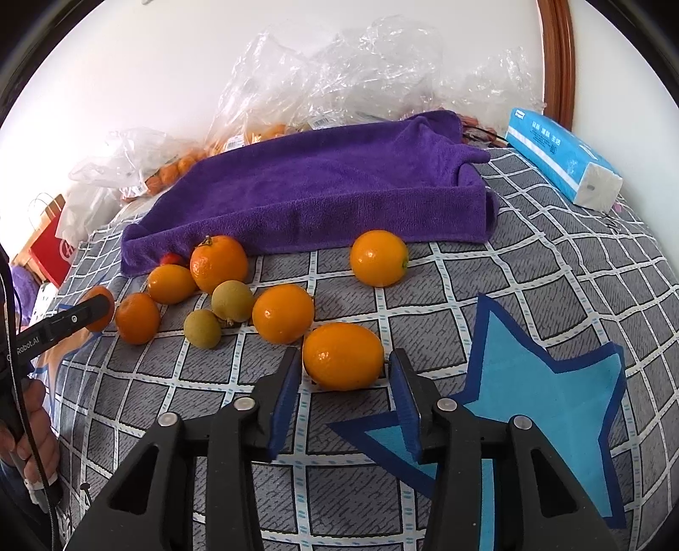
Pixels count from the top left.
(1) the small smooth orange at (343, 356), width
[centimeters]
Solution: 3.4 cm
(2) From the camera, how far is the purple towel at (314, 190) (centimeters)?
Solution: 24.5 cm
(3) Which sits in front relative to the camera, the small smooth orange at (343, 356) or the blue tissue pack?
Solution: the small smooth orange
